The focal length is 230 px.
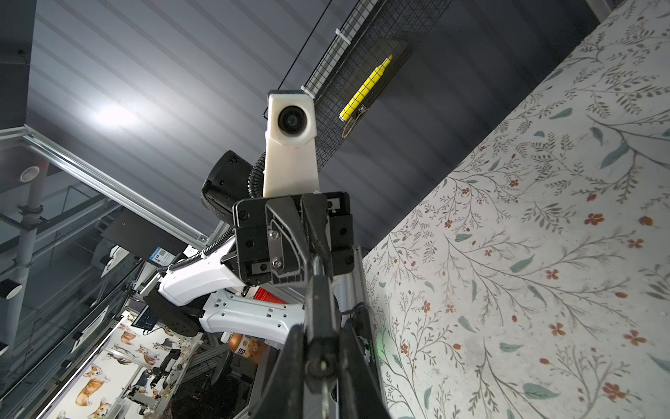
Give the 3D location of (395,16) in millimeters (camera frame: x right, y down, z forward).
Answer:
(149, -359, 479)

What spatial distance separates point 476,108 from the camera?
55.7cm

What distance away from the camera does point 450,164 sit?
0.614 meters

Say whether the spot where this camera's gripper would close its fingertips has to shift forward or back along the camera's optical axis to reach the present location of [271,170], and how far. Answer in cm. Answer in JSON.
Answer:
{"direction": "forward", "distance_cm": 10.0}

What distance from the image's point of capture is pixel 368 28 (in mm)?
487

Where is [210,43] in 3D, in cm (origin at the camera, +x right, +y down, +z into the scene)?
(-24.4, -32.9, 51.4)

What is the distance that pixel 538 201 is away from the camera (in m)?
0.353

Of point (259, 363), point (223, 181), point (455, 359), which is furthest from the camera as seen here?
point (259, 363)

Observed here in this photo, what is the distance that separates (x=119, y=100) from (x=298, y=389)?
76.3 centimetres

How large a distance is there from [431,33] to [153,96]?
651 millimetres

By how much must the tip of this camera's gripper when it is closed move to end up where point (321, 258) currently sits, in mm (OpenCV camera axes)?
(0, -24, 29)

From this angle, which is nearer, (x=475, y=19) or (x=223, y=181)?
(x=223, y=181)

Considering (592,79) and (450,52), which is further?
(450,52)

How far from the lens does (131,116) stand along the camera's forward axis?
0.589 meters

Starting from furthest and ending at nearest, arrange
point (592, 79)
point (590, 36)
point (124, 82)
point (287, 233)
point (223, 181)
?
point (124, 82)
point (590, 36)
point (592, 79)
point (223, 181)
point (287, 233)

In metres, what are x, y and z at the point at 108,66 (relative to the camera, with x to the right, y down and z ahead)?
(-0.496, -0.300, 0.542)

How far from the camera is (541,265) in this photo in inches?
12.08

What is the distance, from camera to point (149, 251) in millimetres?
798

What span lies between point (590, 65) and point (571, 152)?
0.597 ft

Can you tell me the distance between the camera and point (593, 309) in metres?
0.247

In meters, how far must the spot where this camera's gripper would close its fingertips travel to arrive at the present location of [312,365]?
0.024

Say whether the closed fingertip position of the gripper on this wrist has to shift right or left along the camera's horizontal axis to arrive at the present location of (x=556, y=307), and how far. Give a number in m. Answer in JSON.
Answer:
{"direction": "right", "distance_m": 0.272}

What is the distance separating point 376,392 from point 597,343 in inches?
12.64

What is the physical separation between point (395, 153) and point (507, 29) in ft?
1.046

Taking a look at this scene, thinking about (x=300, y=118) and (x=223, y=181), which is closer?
(x=300, y=118)

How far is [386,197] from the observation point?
0.661 meters

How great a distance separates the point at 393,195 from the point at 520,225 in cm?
32.3
